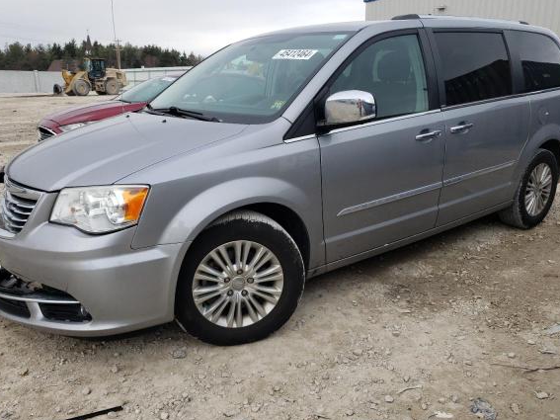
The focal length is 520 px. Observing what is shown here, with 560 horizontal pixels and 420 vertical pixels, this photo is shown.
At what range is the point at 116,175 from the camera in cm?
257

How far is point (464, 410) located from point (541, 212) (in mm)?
3227

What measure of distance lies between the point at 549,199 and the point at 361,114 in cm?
301

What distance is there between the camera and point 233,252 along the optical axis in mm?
2833

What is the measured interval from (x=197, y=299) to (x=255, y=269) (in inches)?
14.4

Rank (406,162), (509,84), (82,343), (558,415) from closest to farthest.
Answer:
(558,415) < (82,343) < (406,162) < (509,84)

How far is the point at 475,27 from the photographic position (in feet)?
13.8

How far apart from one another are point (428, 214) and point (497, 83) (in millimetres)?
1319

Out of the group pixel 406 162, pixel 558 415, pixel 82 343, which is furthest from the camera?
pixel 406 162

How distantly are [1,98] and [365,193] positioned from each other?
1326 inches

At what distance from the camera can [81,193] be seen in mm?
2537

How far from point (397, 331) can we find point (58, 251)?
1.97 m

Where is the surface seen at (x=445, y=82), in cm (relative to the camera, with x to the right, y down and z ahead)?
(121, -93, 385)

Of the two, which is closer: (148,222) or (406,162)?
(148,222)

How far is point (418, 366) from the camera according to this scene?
280cm

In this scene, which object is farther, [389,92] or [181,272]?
[389,92]

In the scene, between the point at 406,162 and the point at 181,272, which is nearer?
the point at 181,272

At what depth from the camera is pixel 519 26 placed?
15.2 feet

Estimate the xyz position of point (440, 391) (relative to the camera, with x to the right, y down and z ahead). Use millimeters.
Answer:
(792, 900, 2580)

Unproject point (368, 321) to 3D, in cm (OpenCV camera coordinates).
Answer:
(56, 70, 328)

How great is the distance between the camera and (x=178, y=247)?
259 cm

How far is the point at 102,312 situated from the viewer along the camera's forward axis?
2549 millimetres

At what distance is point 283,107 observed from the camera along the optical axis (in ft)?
10.1
